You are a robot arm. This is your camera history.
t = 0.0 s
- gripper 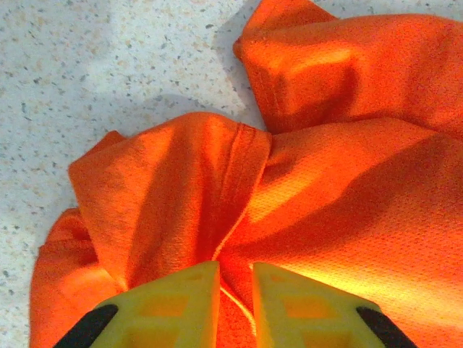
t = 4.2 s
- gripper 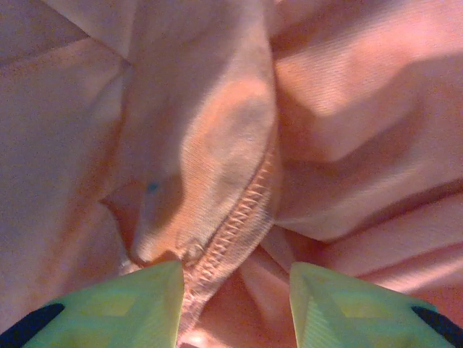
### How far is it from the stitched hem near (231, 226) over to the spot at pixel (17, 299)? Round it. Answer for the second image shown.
13 centimeters.

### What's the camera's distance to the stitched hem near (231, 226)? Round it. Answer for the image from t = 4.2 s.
10 centimeters.

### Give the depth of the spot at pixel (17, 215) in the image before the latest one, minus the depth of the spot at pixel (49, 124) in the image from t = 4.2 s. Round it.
3 centimeters.

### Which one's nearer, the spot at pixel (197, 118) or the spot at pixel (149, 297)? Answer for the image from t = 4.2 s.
The spot at pixel (149, 297).

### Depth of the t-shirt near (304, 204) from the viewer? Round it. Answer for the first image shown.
12 centimeters.

